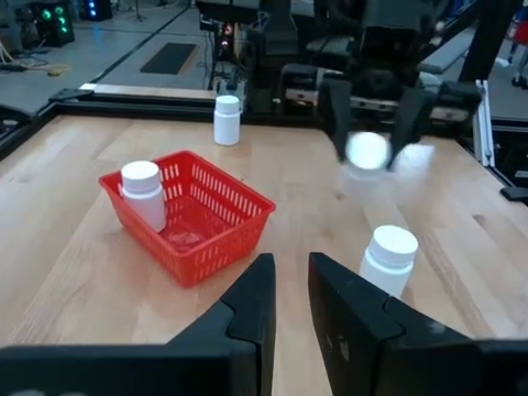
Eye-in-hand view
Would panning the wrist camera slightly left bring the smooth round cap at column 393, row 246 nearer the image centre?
no
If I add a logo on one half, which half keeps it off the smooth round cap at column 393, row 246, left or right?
left
